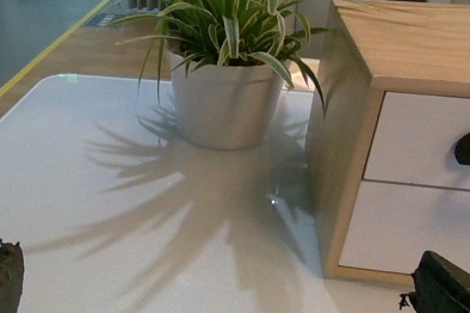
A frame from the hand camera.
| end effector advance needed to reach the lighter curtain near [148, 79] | no lighter curtain in view |
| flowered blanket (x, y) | can't see any flowered blanket |
